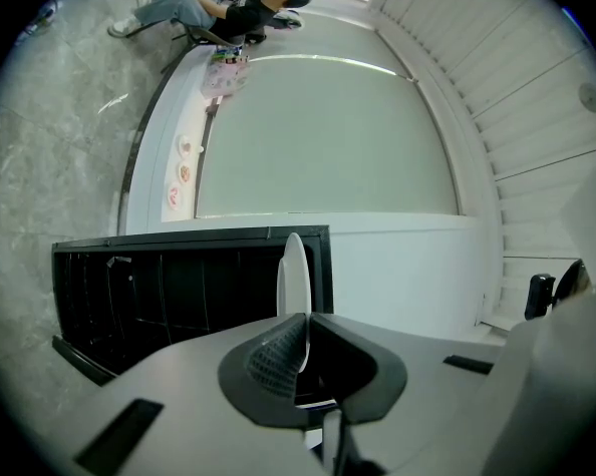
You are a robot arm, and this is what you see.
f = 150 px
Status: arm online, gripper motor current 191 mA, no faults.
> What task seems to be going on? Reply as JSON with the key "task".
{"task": "placing a white plate in or taking it from a black rack"}
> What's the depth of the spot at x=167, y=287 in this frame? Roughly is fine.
51 cm
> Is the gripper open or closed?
The gripper is closed on something thin it is holding.
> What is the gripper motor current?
191 mA
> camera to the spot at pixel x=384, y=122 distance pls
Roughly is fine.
108 cm
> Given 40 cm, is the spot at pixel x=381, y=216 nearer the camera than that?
No
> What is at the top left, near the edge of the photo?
It is a person, seen only in part, who seems to be sitting.
